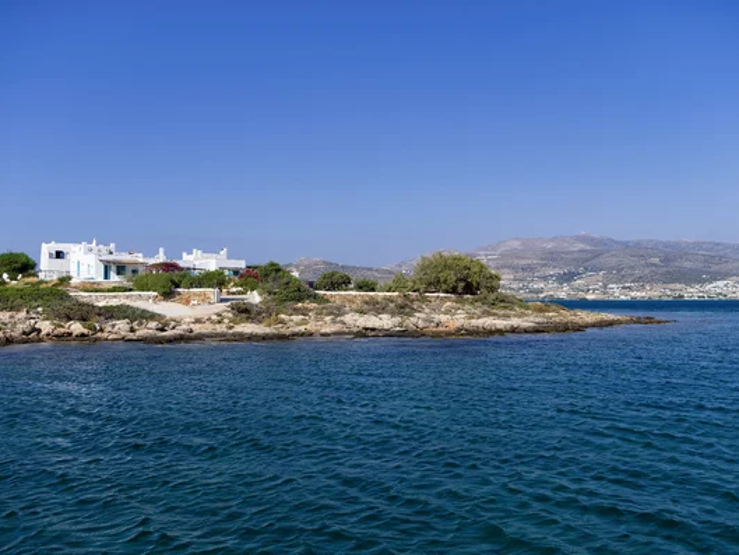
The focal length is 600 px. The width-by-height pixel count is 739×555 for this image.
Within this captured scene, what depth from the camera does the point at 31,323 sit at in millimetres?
38035

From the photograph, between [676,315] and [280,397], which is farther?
[676,315]

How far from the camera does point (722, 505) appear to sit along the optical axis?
1048 cm

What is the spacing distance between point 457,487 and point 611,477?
318 cm

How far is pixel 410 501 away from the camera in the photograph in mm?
10659

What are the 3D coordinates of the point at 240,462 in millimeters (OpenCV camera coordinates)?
(-2770, 3981, 12867)

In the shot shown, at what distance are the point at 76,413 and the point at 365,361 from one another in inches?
558

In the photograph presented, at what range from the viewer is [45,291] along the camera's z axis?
47.0 metres

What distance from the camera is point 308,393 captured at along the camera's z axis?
2056 cm

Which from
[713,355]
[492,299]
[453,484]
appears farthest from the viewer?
[492,299]

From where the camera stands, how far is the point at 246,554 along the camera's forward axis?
872cm

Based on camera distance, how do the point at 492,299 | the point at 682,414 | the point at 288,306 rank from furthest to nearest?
the point at 492,299 > the point at 288,306 > the point at 682,414

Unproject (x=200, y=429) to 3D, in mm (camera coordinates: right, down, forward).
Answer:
(-4401, 3971, 15549)

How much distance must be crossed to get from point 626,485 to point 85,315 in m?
38.6

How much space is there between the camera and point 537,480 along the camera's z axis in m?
11.7

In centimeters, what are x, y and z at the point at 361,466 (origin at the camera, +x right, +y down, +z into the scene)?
(-18, 400, 1263)

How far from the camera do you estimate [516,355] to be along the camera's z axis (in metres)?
31.5

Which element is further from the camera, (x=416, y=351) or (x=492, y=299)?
(x=492, y=299)

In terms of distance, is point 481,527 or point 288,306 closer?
point 481,527

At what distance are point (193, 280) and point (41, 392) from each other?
125ft

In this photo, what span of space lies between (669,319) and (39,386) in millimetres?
64770

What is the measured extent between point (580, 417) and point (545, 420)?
117cm

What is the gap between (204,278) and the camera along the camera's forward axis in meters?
59.1
